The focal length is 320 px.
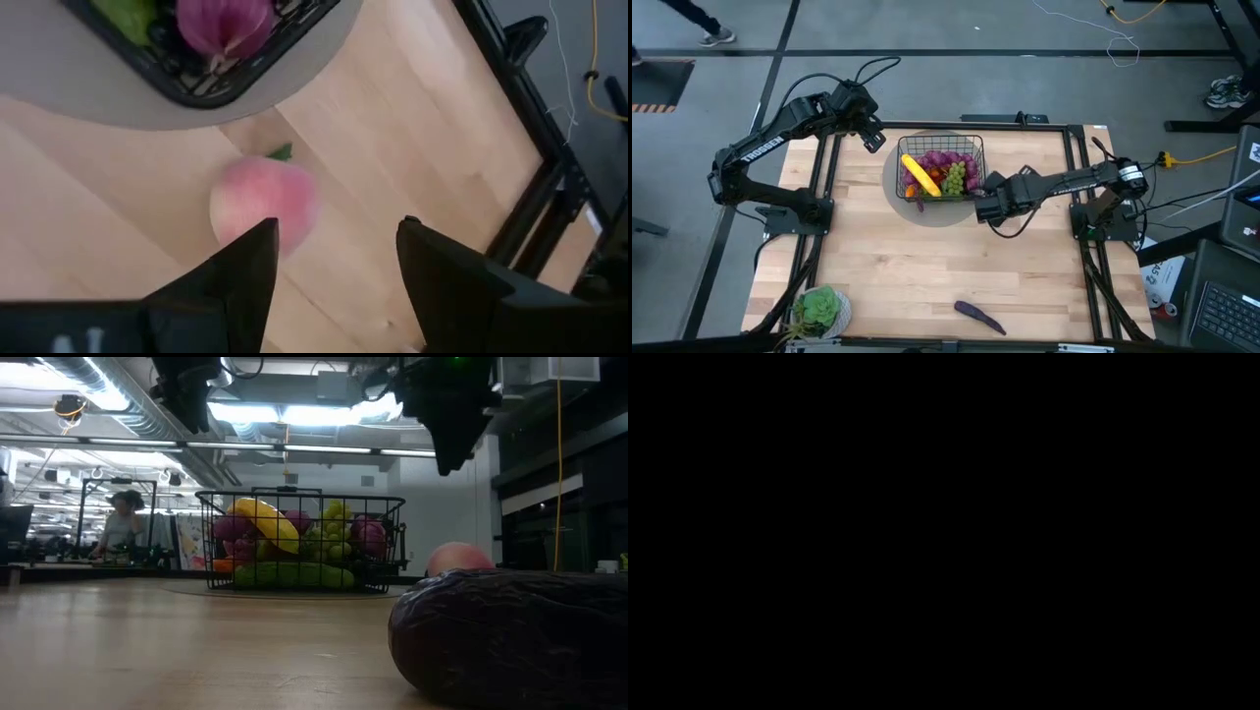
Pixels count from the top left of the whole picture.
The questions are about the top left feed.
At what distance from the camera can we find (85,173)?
0.694ft

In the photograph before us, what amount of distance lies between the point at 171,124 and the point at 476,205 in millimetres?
327

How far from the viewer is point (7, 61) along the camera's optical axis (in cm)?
19.4

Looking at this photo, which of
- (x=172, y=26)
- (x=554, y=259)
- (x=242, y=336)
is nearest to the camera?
(x=242, y=336)

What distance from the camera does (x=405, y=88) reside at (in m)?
0.318

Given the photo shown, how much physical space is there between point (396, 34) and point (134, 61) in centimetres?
23.4

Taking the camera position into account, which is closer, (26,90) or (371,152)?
(26,90)

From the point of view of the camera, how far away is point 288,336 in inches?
10.54

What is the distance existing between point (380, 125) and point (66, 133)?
0.249m

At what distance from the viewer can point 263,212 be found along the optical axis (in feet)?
0.735

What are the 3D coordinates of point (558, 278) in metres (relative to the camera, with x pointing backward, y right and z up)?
(-0.430, 0.334, -0.140)

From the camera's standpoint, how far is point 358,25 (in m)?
0.294

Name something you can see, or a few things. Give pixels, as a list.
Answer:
- peach [263, 200]

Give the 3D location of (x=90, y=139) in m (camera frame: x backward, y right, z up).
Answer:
(-0.212, -0.151, 0.025)

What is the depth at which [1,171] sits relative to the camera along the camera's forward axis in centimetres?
19.4

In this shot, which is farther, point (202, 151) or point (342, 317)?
point (342, 317)

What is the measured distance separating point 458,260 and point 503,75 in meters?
0.374

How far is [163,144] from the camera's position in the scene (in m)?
0.231
